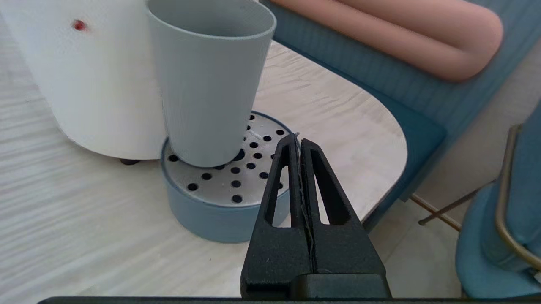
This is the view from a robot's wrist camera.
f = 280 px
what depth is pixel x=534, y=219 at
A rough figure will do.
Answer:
Pixel x=534, y=219 sits about 0.52 metres away.
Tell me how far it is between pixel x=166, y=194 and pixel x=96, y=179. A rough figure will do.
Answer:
Close to 0.06 metres.
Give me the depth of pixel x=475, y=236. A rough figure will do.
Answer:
That's 0.69 metres.
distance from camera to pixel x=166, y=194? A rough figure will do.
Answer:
Estimated at 0.24 metres.
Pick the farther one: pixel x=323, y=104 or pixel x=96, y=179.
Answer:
Probably pixel x=323, y=104.
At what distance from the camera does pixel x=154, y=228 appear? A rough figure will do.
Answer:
0.22 metres, roughly.
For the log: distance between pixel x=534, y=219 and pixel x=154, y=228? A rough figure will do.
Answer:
Around 0.67 metres.
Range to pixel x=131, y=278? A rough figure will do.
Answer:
The depth is 0.19 metres.
